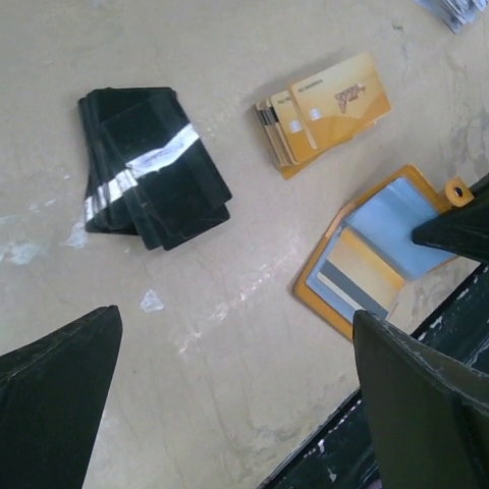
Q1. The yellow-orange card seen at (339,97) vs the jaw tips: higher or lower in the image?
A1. higher

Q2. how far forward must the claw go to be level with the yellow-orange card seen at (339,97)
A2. 24.6 centimetres

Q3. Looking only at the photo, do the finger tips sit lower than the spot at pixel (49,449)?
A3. no

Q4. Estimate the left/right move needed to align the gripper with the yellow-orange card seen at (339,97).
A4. 7.5 centimetres right

